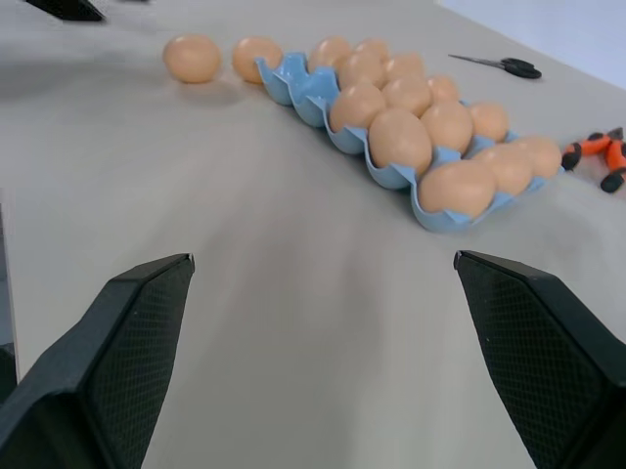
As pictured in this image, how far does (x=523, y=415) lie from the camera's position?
2.85 inches

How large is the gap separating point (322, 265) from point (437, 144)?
140 mm

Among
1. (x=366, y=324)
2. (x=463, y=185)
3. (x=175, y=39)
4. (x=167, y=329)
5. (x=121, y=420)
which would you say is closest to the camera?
(x=121, y=420)

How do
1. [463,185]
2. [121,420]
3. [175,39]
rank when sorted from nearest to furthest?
[121,420]
[463,185]
[175,39]

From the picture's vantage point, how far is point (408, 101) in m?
0.312

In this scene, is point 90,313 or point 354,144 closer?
point 90,313

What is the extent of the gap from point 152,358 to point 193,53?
0.317 meters

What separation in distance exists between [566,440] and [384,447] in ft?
0.351

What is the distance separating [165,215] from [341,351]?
13.2 centimetres

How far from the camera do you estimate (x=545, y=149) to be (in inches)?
11.14

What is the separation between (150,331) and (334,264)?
0.509 feet

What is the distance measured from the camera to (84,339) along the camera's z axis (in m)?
0.061

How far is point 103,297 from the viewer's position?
0.231 feet

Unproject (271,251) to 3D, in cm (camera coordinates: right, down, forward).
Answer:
(-2.1, 1.0, 22.2)

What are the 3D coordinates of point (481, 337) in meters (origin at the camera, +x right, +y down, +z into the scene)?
(0.041, 0.025, 0.091)

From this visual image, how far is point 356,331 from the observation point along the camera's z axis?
191 mm

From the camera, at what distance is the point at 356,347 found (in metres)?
0.185

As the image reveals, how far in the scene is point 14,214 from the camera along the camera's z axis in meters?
0.217

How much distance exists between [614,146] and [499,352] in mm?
428

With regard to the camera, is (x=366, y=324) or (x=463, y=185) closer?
(x=366, y=324)

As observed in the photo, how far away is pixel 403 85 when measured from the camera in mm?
312

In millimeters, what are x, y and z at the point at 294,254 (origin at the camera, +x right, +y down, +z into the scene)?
(-7, 12, 224)

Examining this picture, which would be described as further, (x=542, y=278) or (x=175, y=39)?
(x=175, y=39)
